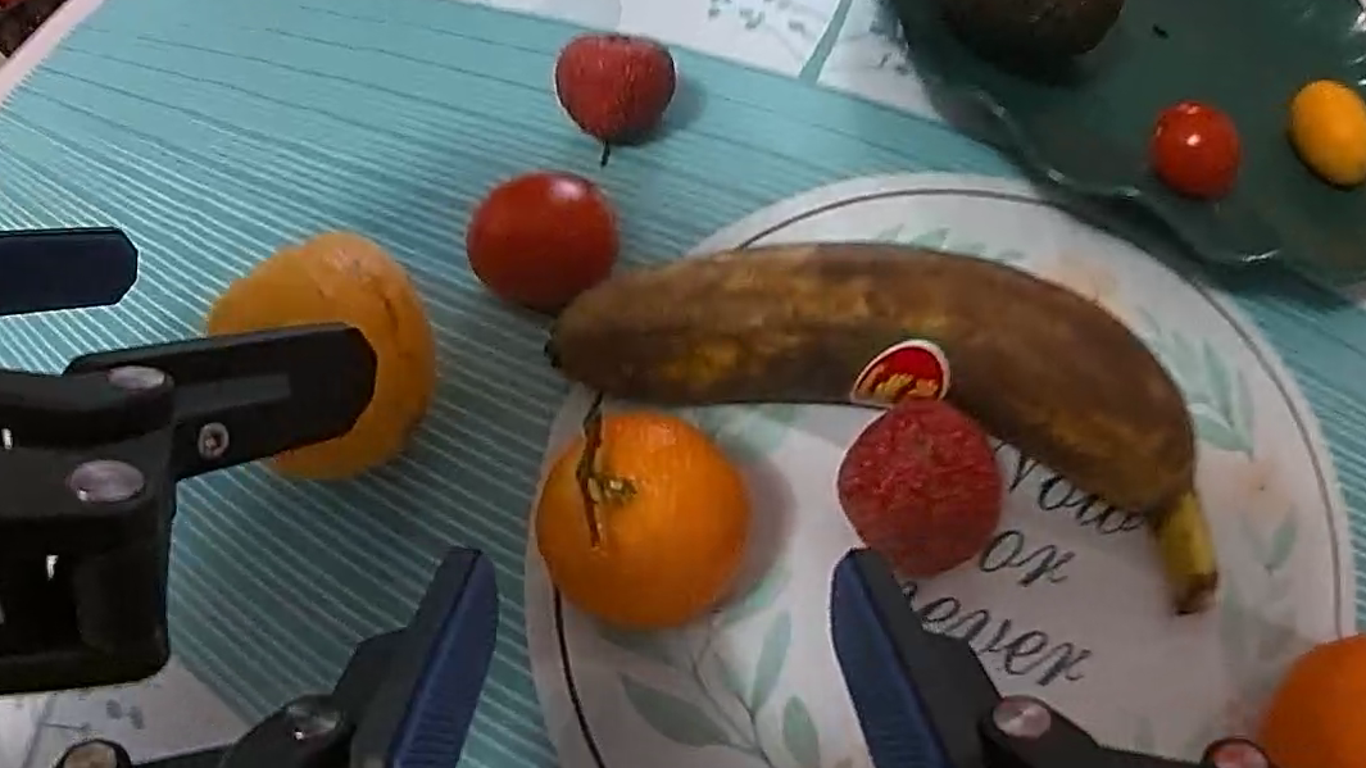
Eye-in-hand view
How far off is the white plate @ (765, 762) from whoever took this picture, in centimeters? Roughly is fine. 14
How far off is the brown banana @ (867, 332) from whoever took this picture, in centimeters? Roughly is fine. 15
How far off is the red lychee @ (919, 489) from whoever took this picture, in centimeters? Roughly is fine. 14
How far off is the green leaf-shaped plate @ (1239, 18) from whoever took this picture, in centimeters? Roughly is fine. 23
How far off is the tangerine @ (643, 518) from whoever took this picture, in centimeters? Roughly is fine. 13
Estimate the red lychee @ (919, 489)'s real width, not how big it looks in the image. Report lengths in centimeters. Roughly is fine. 3
